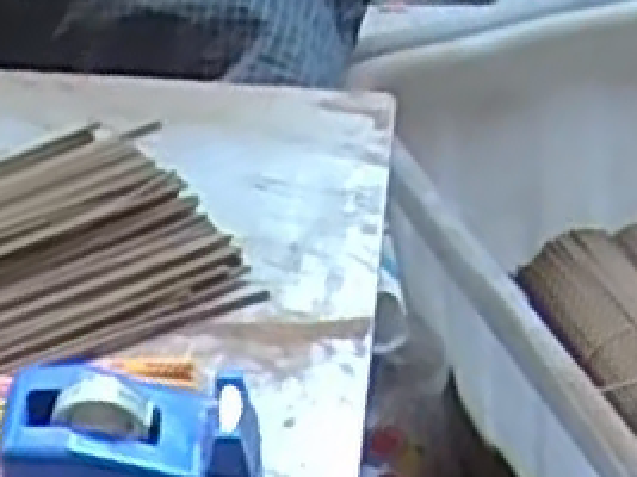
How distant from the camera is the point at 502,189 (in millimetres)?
1144

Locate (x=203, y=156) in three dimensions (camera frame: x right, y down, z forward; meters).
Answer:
(-0.060, -0.043, 0.753)

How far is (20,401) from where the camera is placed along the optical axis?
1.834 feet

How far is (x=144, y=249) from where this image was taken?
68.7 centimetres

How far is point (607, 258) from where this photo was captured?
3.628ft

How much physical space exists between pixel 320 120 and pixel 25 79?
17.9 centimetres

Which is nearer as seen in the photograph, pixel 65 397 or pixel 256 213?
pixel 65 397

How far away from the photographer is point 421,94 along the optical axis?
42.46 inches

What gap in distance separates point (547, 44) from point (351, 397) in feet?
1.789

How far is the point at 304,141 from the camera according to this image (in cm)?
77.7

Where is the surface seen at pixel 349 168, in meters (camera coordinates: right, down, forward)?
(0.017, -0.037, 0.757)

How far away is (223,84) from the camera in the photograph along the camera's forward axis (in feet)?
2.705

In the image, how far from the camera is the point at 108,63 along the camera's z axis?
83.9cm

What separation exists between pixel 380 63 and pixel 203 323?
0.448 metres

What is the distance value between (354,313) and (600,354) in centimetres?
42.7

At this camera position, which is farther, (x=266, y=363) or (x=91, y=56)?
(x=91, y=56)

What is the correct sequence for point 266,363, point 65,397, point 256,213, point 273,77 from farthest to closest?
point 273,77 → point 256,213 → point 266,363 → point 65,397

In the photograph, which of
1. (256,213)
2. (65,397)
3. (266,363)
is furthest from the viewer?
(256,213)

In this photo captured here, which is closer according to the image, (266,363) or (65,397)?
(65,397)

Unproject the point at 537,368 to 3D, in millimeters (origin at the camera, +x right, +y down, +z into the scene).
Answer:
(124, 73, 792)

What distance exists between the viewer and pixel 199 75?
0.835 m

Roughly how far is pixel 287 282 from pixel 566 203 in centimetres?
53.2

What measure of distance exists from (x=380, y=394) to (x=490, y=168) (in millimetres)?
220
